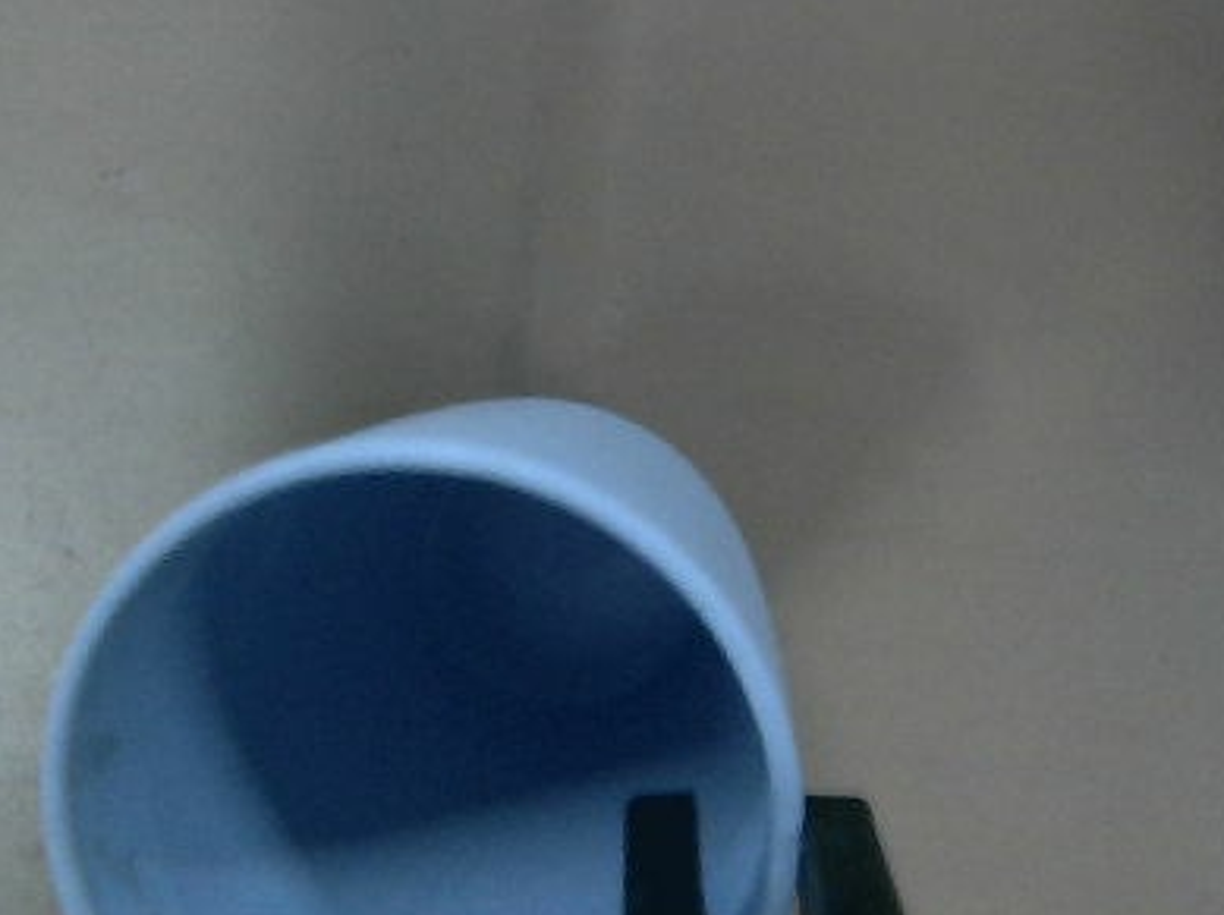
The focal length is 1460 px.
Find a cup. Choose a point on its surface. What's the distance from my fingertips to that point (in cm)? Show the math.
Where the fingertips would meet: at (763, 870), depth ≈ 16.0 cm
Cup: at (372, 696), depth ≈ 22.3 cm
Ahead = object depth − fingertip depth = 22.3 − 16.0 = 6.3 cm
Right of the fingertips ≈ -5.5 cm
Down from the fingertips ≈ -0.4 cm
Distance = √(ahead² + right² + down²) = √(6.3² + (-5.5)² + (-0.4)²) = 8.4 cm
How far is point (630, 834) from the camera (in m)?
0.147
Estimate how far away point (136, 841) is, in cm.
16.3
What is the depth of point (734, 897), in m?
0.167
